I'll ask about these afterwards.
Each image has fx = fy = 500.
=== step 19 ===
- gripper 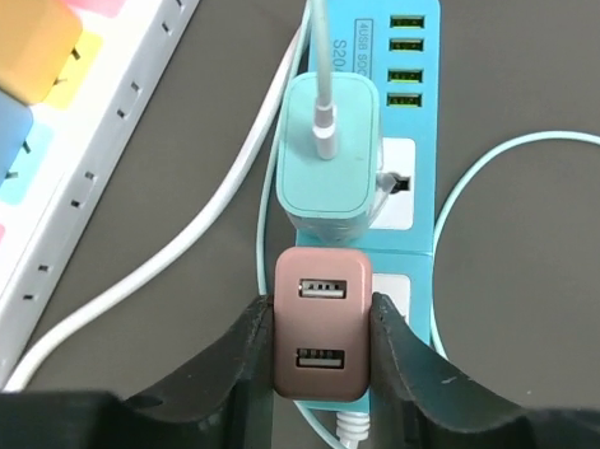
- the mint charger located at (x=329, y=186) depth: 13.7 cm
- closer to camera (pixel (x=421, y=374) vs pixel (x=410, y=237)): pixel (x=421, y=374)
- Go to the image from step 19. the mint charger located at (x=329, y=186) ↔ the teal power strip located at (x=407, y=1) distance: 9.5 cm
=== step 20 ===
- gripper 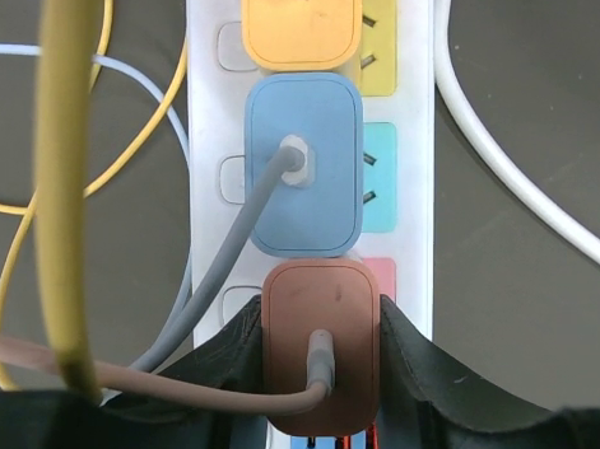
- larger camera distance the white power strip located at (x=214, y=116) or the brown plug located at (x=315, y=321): the white power strip
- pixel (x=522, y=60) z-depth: 17.6 cm
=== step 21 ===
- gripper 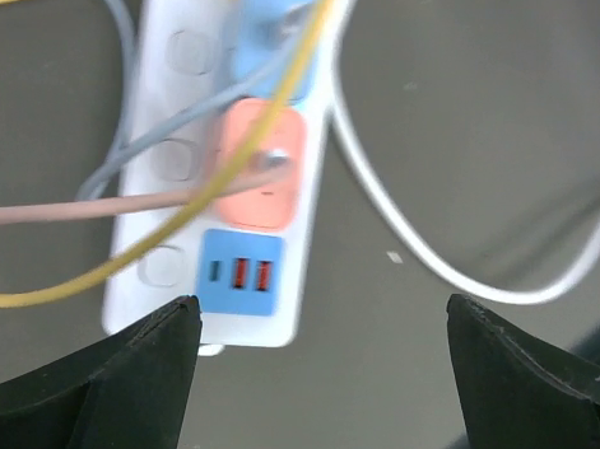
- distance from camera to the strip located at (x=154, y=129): 19.0 cm
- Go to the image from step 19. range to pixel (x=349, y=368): 12.5 cm
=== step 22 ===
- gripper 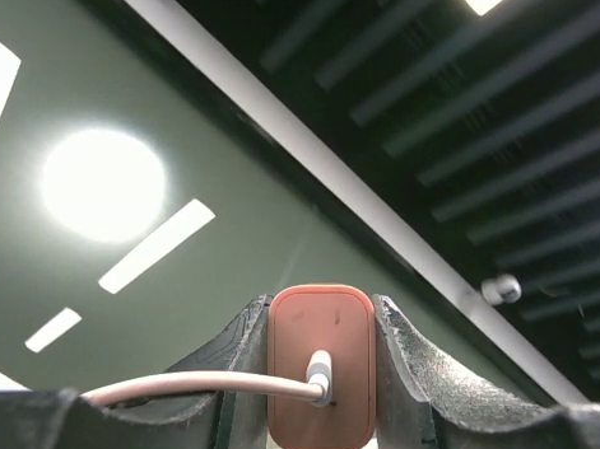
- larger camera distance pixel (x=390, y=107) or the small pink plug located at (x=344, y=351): pixel (x=390, y=107)
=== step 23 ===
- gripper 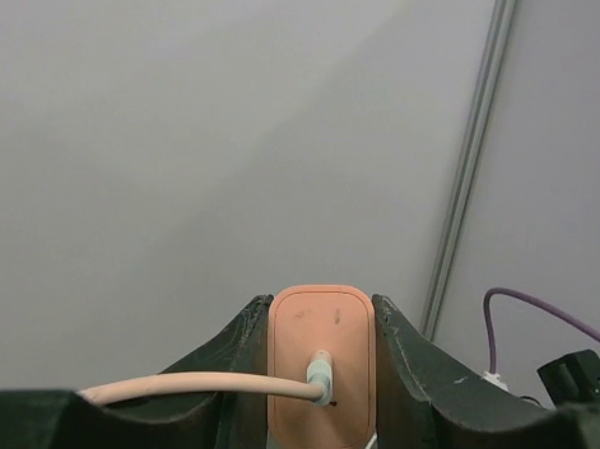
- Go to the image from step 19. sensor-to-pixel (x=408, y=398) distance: 7.3 cm
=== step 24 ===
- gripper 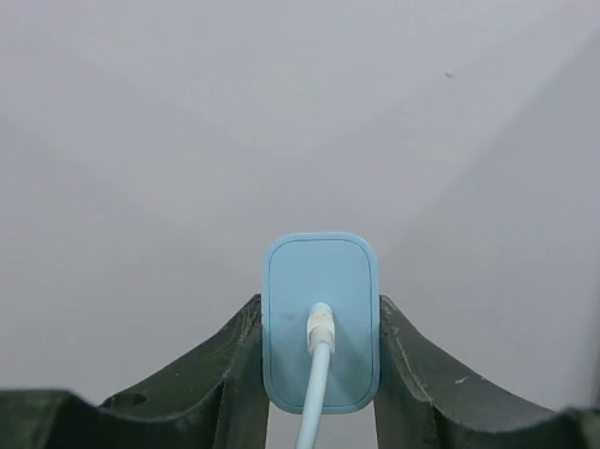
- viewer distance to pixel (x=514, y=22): 67.5 cm
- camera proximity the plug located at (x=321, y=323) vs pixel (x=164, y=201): the plug located at (x=321, y=323)
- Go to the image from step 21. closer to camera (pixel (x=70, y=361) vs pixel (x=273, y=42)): pixel (x=70, y=361)
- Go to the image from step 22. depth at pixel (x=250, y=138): 172.1 cm
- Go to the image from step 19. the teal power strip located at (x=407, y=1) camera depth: 18.8 cm
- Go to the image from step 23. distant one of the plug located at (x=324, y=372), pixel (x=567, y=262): pixel (x=567, y=262)
